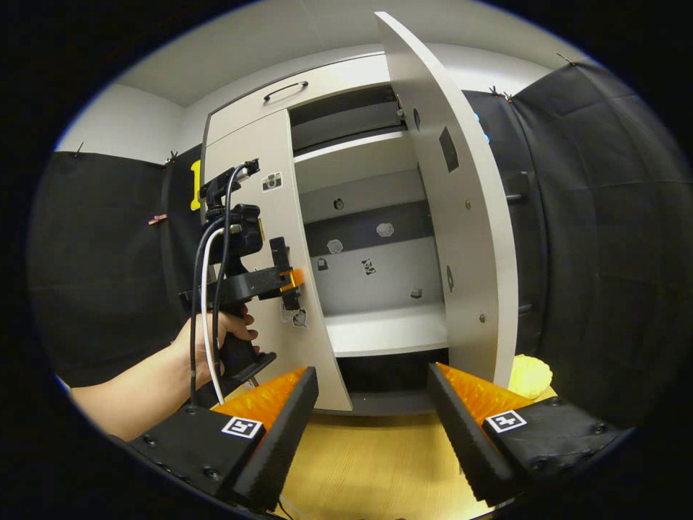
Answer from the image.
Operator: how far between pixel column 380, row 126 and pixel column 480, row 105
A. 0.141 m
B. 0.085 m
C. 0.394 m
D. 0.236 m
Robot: C
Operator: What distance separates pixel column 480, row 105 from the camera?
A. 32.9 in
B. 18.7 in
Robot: B
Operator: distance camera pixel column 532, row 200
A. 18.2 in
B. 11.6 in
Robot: A
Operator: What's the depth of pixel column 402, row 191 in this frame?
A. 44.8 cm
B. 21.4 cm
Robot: A
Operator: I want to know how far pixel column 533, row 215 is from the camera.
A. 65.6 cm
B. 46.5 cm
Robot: B
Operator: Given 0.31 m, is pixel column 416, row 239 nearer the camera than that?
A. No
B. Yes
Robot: A
